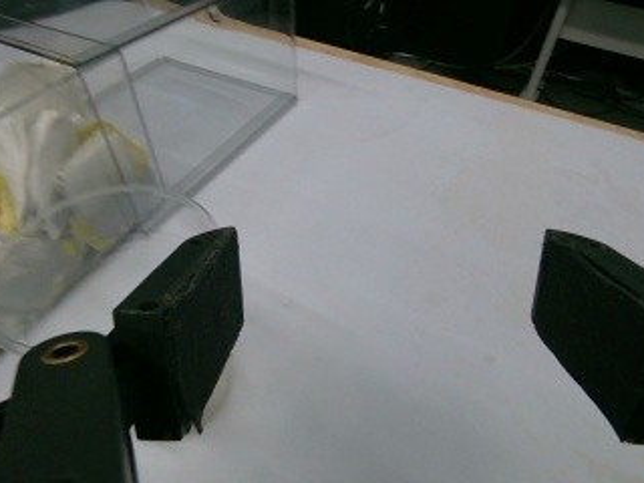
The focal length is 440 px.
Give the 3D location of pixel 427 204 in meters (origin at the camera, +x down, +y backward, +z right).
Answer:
(-0.026, -0.297, 0.073)

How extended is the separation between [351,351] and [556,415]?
0.103m

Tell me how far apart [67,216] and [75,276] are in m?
0.036

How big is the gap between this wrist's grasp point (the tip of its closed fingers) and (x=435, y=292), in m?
0.147

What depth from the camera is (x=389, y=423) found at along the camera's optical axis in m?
0.199

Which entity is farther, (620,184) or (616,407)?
(620,184)

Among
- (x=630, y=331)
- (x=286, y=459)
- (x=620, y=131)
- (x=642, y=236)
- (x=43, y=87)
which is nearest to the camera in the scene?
(x=630, y=331)

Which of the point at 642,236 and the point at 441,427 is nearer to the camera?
the point at 441,427

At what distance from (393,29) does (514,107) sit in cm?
156.2

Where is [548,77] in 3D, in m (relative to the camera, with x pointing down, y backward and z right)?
(-0.680, -1.742, 0.937)

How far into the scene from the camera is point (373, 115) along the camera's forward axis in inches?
14.48

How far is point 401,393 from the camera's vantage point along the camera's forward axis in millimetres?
209

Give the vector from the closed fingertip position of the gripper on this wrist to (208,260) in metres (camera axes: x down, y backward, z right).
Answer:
(-0.003, 0.026, -0.038)

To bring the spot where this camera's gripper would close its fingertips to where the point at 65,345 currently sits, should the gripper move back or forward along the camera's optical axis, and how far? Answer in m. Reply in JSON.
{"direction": "back", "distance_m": 0.044}

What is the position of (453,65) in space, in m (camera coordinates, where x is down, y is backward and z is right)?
(-0.693, -1.683, 0.519)

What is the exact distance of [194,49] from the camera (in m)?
0.251

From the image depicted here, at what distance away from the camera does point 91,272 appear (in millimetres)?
254

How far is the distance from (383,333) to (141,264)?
143 mm

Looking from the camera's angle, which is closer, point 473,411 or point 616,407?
point 616,407

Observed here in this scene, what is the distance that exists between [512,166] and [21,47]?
1.009 feet

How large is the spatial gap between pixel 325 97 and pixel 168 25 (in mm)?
179

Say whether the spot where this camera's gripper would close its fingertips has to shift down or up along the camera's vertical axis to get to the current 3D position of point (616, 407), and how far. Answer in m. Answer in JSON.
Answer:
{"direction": "down", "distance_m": 0.022}

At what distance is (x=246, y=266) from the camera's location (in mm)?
260

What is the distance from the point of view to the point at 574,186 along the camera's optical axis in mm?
311

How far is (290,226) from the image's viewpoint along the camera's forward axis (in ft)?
0.923

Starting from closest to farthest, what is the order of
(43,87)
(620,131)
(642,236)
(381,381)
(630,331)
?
(630,331), (381,381), (43,87), (642,236), (620,131)

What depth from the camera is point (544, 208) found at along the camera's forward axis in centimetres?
29.5
